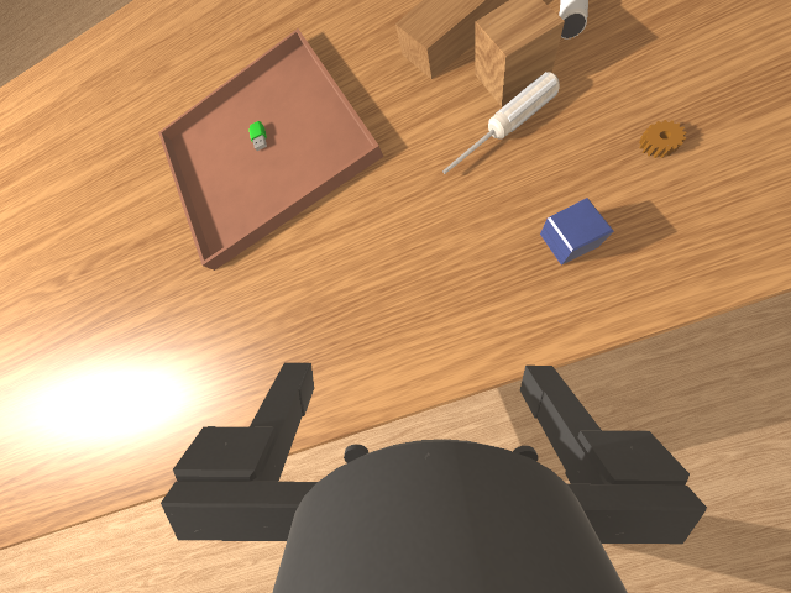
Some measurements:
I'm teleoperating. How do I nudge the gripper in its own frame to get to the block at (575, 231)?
10.7 centimeters right, 3.5 centimeters up, 10.1 centimeters forward
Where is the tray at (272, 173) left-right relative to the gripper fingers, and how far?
13.3 centimeters left
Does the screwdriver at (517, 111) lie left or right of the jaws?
right
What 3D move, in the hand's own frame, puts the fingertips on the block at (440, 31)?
3.1 centimeters right, 17.8 centimeters up, 23.8 centimeters forward
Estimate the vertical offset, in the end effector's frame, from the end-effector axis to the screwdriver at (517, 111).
11.1 centimeters up
